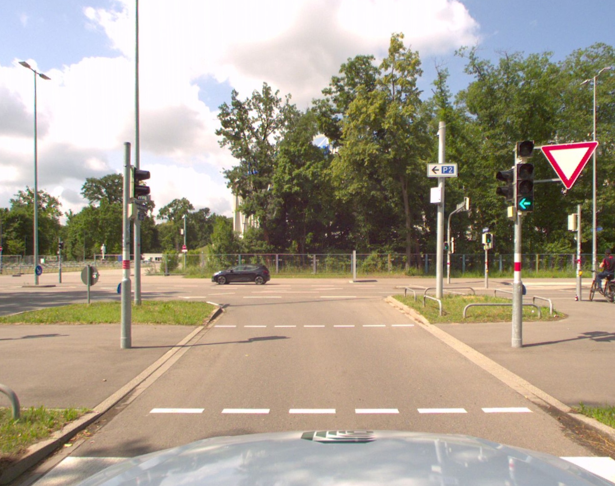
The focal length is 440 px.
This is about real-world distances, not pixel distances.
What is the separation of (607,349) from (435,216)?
3710 cm

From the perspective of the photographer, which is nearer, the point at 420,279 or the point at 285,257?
the point at 420,279

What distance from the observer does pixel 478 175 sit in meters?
51.9

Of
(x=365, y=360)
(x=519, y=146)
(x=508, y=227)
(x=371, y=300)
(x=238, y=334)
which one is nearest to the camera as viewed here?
(x=365, y=360)

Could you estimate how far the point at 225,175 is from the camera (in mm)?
43276

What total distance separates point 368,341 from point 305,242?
4249cm

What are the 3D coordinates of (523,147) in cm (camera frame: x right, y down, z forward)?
(362, -157, 728)

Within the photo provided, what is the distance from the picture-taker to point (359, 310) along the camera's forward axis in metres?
13.2

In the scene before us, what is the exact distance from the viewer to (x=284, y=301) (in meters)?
15.8

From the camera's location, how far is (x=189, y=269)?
4379 cm

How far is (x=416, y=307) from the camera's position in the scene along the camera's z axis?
12.2 metres

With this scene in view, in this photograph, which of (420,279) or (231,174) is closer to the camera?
(420,279)

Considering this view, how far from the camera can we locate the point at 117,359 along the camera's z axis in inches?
270

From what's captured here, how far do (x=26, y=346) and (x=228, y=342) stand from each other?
3.40 m

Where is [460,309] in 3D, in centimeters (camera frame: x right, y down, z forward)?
(417, 177, 1176)

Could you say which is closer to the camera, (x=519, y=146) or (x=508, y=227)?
(x=519, y=146)

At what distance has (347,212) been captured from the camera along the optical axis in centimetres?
4841

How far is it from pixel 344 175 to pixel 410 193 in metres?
8.34

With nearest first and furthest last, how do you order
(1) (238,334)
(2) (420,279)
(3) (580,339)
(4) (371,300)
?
(3) (580,339) < (1) (238,334) < (4) (371,300) < (2) (420,279)

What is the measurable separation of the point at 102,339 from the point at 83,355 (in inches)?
59.5

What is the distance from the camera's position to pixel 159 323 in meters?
10.7

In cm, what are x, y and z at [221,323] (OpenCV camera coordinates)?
(-206, 193, 1078)

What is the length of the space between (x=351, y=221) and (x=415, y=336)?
40.1 meters
